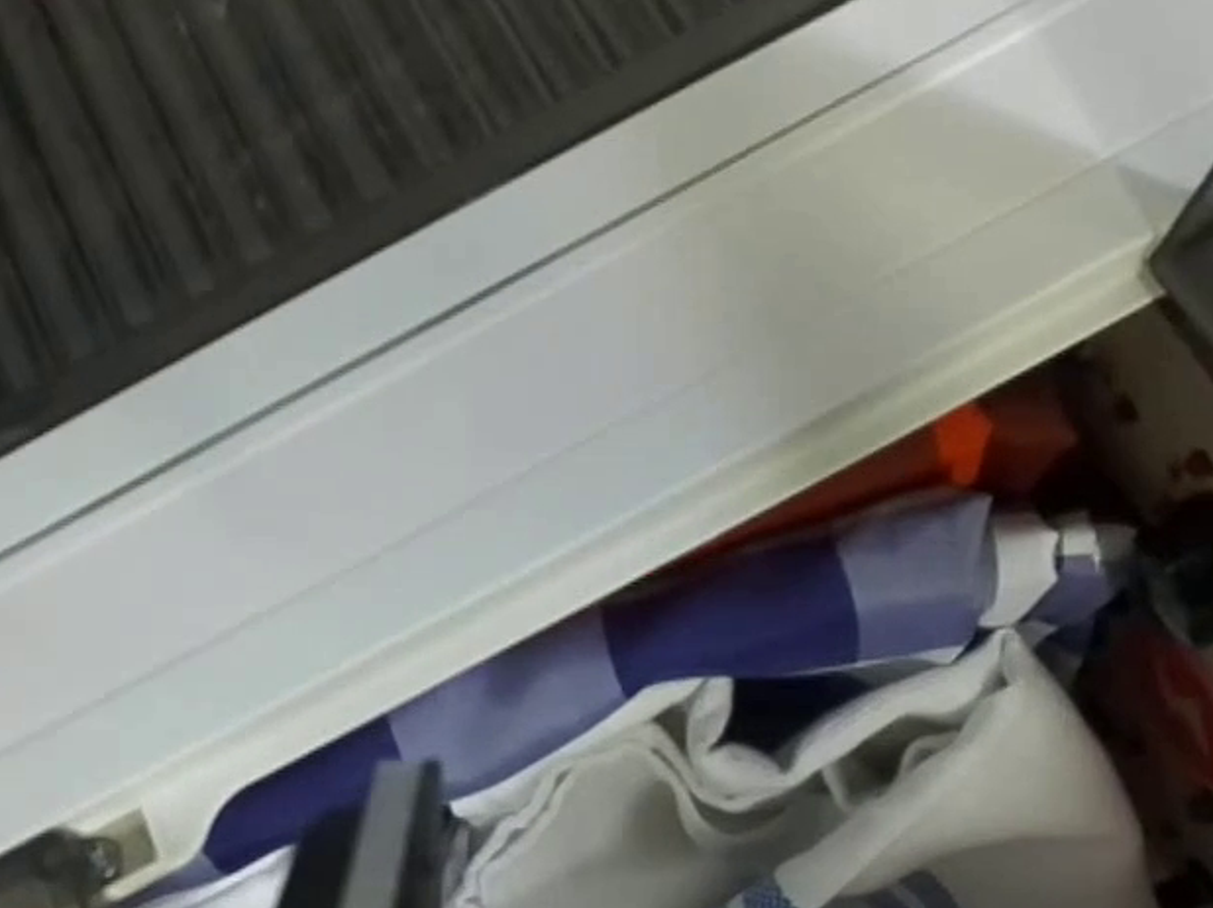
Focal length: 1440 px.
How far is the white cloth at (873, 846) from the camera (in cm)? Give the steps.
Actual span ~ 14.5 cm
Endpoints: (472, 862), (1139, 837)
Span in the image = sqrt((1139 - 472)**2 + (862 - 837)**2) = 667 px
Distance from the camera = focal length * actual span / span in the image = 1440 * 14.5 / 667 = 31.3 cm
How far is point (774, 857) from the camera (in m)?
0.33
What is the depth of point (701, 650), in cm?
25.5
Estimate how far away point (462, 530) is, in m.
0.22
